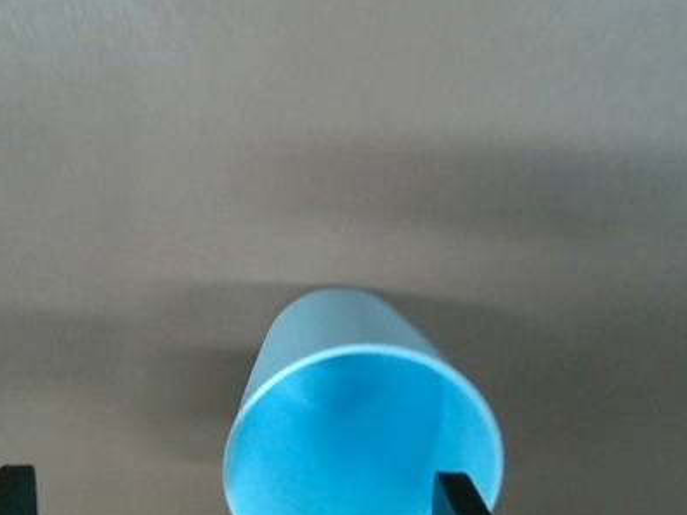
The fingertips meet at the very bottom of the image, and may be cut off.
Input: How far ahead along the tool axis is the blue cup from the TCP?
Output: 10.6 cm
Input: From the wrist camera view, is the blue cup on the gripper's left side? (Y/N)
Output: N
